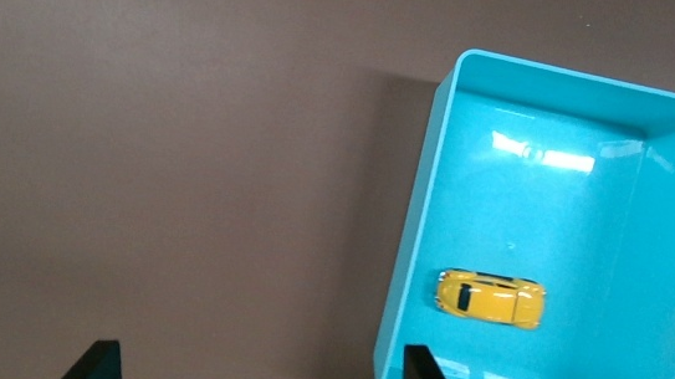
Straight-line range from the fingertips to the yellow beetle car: 37 cm.
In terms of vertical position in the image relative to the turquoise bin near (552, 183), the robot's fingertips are further down.
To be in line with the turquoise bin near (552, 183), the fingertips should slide 28 cm right.
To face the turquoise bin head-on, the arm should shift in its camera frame up.
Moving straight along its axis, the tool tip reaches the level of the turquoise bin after 33 cm.
